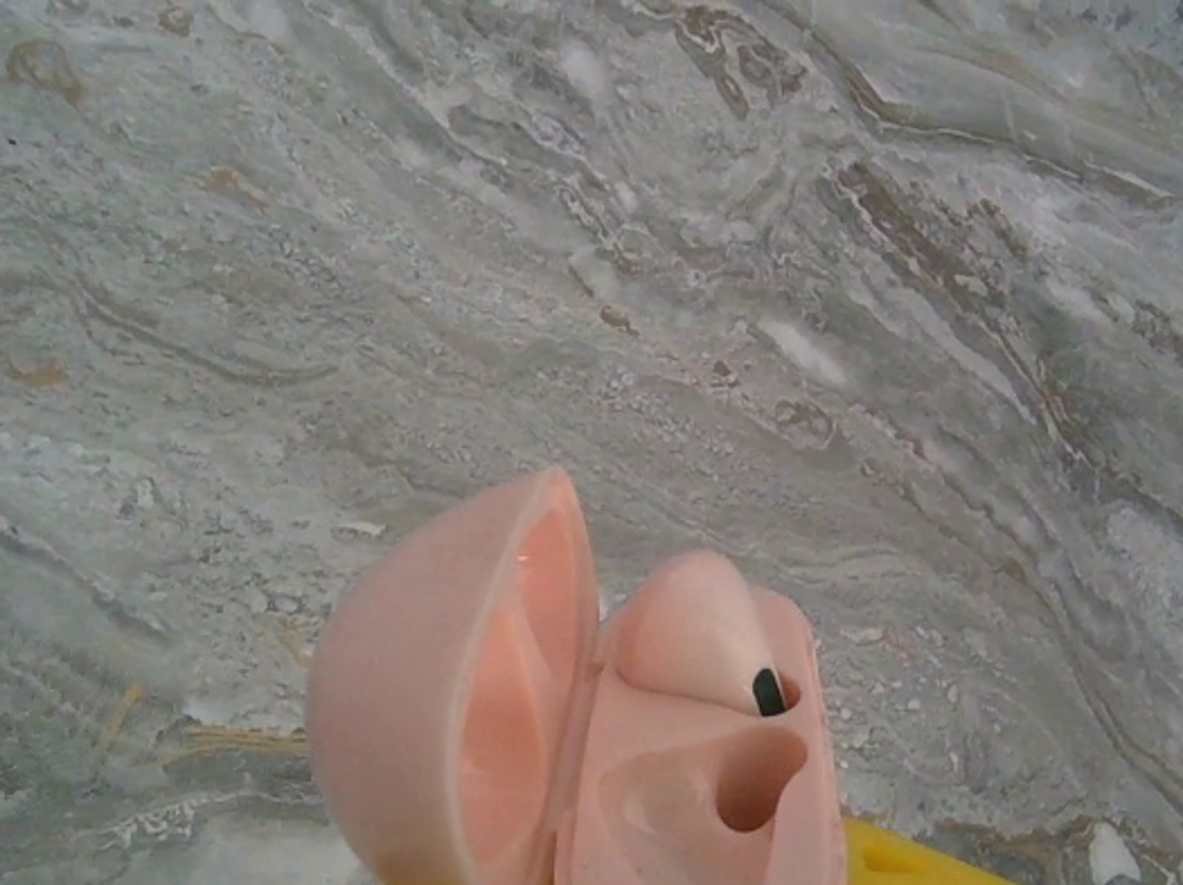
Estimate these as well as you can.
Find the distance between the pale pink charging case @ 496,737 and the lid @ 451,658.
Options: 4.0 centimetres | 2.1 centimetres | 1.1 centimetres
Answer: 1.1 centimetres
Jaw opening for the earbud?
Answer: 1.3 centimetres
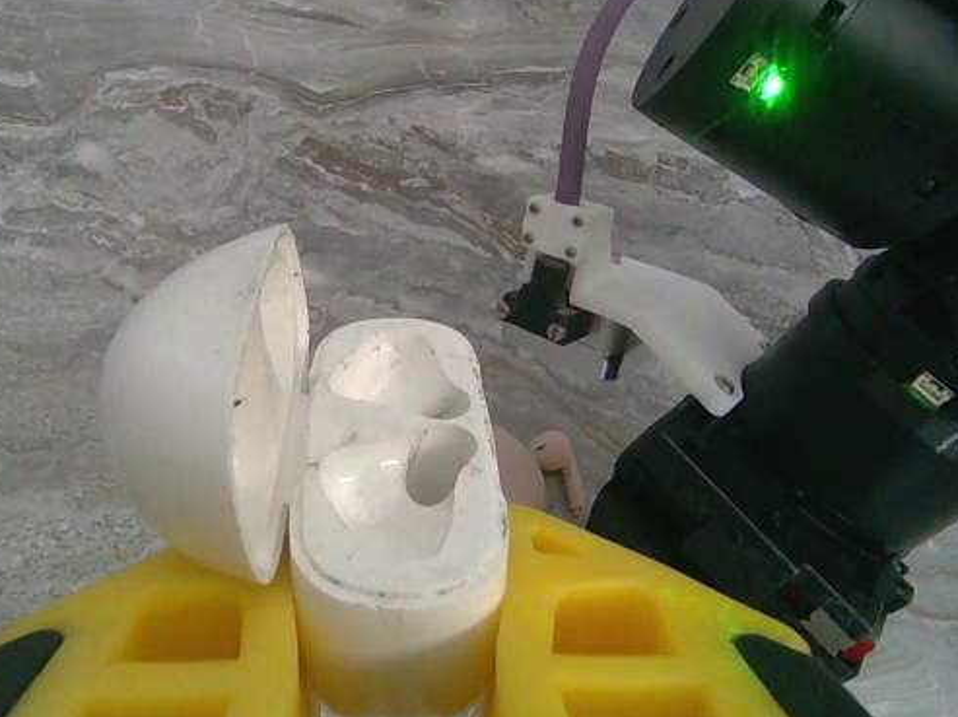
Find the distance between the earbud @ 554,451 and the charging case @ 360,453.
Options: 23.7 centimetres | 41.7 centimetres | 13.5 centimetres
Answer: 23.7 centimetres
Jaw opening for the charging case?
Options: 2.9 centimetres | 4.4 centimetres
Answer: 4.4 centimetres
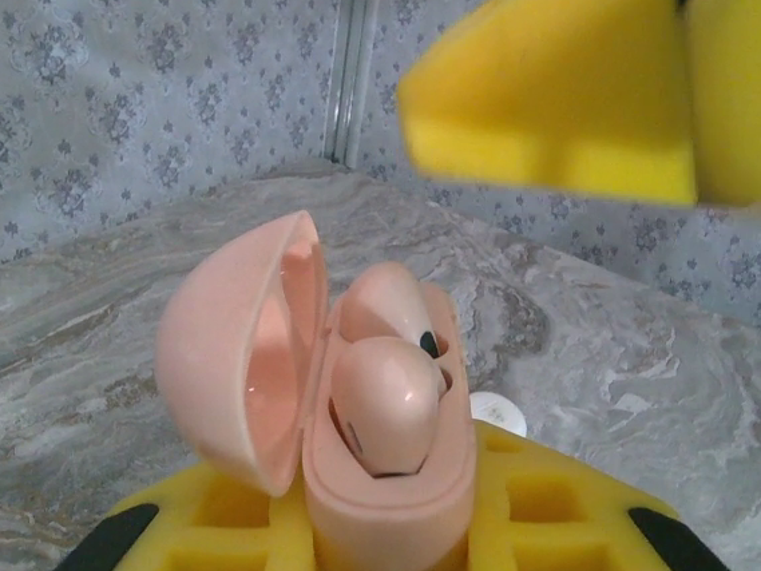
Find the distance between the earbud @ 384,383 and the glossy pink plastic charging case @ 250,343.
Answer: 1.5 centimetres
